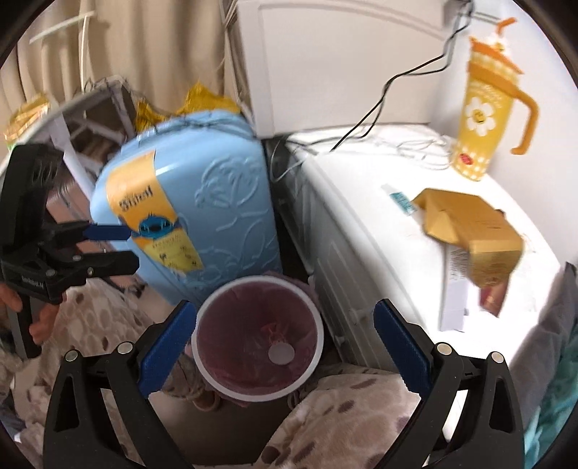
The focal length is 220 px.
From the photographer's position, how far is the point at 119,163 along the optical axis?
32.3 centimetres

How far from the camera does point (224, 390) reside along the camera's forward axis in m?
0.327

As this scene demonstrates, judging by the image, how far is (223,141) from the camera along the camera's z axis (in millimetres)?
316

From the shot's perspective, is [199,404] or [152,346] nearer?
[152,346]

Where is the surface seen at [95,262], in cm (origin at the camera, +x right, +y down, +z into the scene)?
(-12.9, 1.4, 11.1)

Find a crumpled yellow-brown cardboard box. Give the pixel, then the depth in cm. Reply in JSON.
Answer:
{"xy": [473, 227], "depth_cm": 15.2}

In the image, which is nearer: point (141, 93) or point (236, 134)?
point (236, 134)

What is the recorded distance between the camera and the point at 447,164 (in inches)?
13.13

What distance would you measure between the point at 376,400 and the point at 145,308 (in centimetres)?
87.7

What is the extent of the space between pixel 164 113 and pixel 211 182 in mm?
500

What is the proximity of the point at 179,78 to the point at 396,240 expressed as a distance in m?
0.748

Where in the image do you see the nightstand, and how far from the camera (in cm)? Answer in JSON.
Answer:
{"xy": [361, 202], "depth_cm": 27.4}

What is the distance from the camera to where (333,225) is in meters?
0.363

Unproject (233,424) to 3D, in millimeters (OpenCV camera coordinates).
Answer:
(-149, 531, 472)

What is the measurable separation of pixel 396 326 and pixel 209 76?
79.0cm

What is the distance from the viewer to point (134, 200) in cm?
30.0

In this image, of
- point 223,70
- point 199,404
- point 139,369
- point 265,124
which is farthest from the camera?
point 223,70

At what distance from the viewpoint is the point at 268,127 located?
0.387 metres

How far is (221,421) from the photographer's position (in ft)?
1.564

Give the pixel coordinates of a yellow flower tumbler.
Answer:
[484, 108]

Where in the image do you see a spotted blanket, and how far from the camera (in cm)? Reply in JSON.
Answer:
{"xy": [343, 422], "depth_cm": 12.5}
